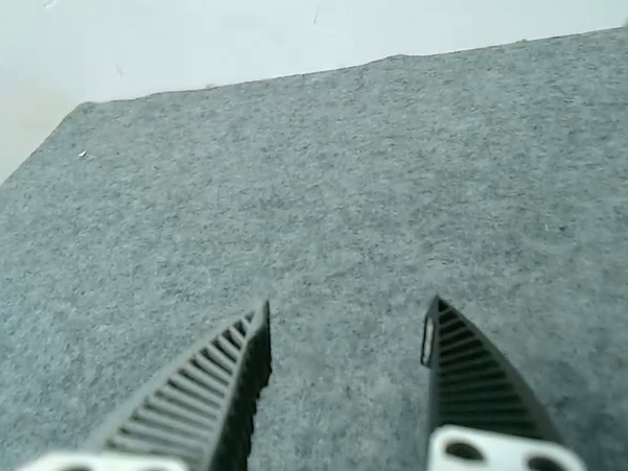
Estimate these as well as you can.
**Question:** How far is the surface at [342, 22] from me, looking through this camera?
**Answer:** approximately 41.8 cm

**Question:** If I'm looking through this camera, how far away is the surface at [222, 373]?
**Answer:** approximately 9.7 cm

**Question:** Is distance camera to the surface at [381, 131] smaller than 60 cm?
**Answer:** yes

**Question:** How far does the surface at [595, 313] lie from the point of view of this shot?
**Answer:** approximately 21.5 cm

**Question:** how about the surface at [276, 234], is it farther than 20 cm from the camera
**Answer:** yes

